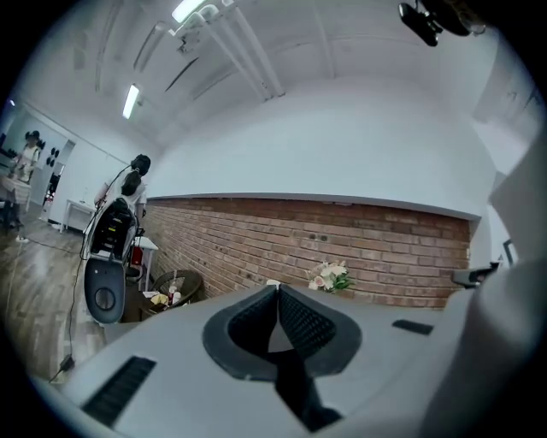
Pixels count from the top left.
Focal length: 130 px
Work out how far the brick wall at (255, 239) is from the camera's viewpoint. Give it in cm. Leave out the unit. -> 94.9
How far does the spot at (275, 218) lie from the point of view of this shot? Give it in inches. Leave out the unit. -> 36.8
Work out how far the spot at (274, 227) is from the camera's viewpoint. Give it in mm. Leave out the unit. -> 915
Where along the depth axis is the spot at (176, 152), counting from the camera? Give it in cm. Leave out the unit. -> 212.9
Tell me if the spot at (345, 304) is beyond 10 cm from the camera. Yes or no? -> No.
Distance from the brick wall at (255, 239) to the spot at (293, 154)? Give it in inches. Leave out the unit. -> 27.1
